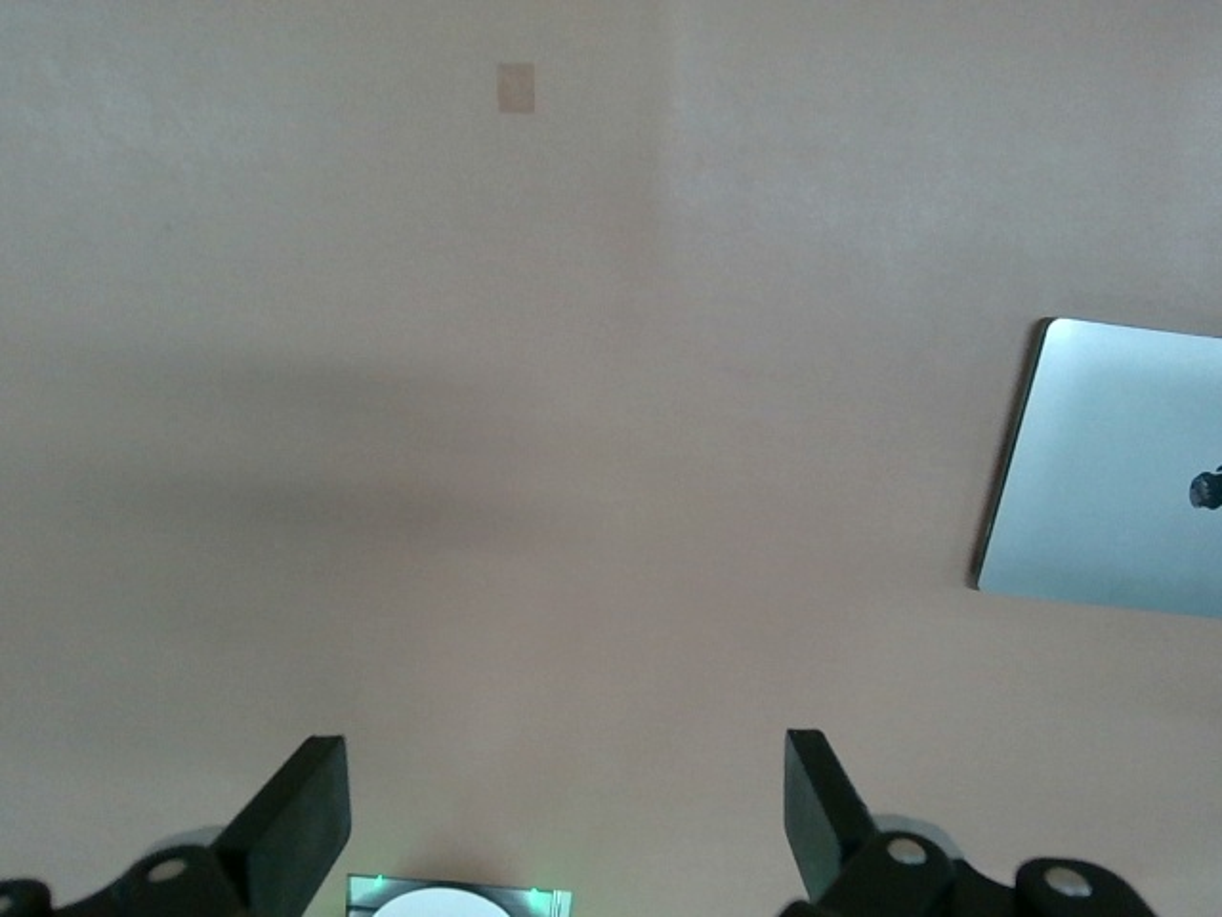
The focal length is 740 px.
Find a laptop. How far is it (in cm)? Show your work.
Location: (1104, 516)
Edge pixels: (1097, 603), (1129, 328)
Size in the image = √((1129 - 1097)² + (603 - 328)²) = 277 px
Actual size ≈ 21.0 cm
Depth = focal length × actual size / size in the image = 740 × 21.0 / 277 = 56.1 cm
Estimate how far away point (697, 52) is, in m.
0.470
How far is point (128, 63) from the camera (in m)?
0.465
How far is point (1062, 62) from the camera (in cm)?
47.4
